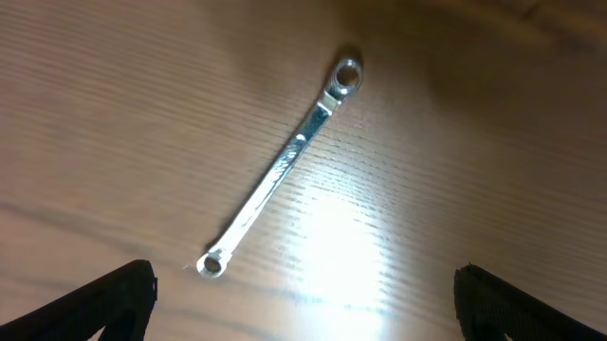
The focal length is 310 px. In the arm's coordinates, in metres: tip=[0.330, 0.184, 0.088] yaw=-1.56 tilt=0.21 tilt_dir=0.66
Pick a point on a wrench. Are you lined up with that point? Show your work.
Wrench: pixel (344, 80)
Going straight down, the gripper lands at: (325, 179)
Error right in the picture ≈ 0.009 m
Error up in the picture ≈ 0.060 m
Picture right, in the arm's axes = (cos(yaw), sin(yaw)) = (cos(-1.56), sin(-1.56)) = (0.011, -1.000)
Picture up, in the arm's axes = (-sin(yaw), cos(yaw)) = (1.000, 0.011)
Move = error right × picture right + error up × picture up = 0.009 × (0.011, -1.000) + 0.060 × (1.000, 0.011) = (0.060, -0.008) m
New position = tip + move = (0.330, 0.184) + (0.060, -0.008) = (0.390, 0.176) m
Distance to move = √(0.060² + (-0.008)²) = 0.061 m
Lined up (within 0.02 m)? 0.061 ≥ 0.02, so no
